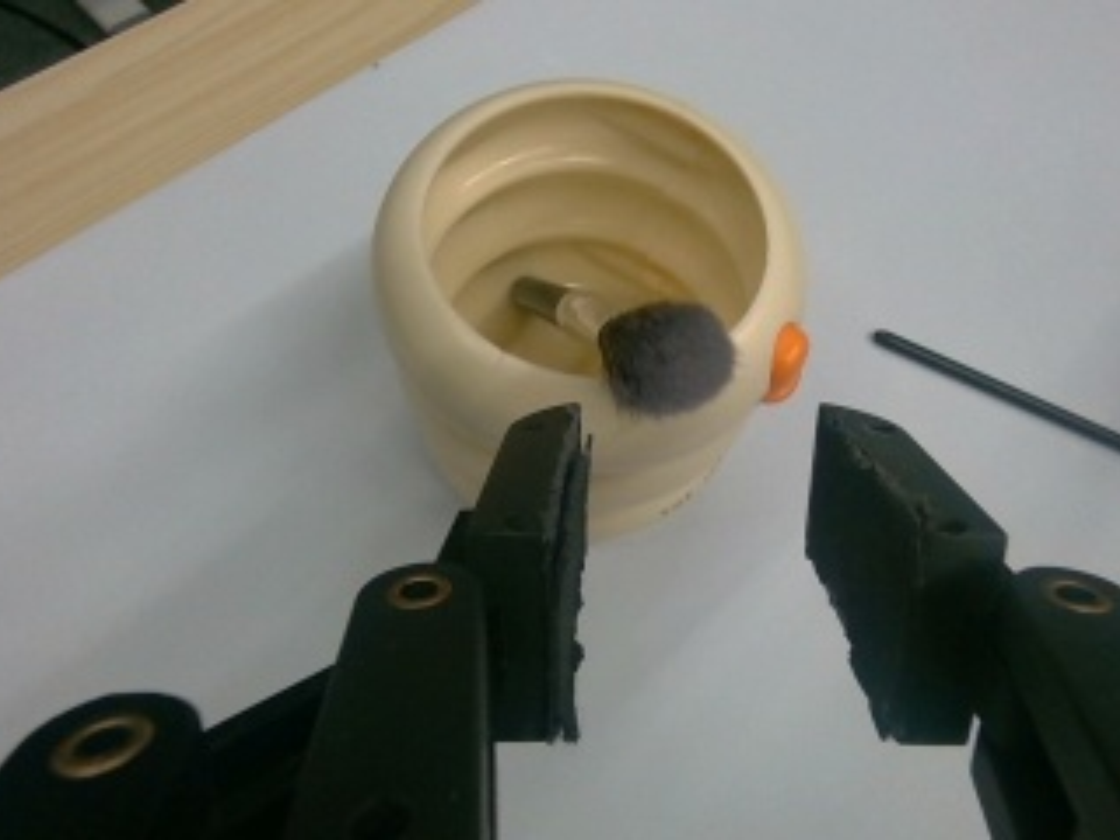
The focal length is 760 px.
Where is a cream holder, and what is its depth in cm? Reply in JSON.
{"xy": [579, 183], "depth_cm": 21.9}
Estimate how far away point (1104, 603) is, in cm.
6.8
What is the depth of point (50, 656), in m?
0.213
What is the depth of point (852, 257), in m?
0.298
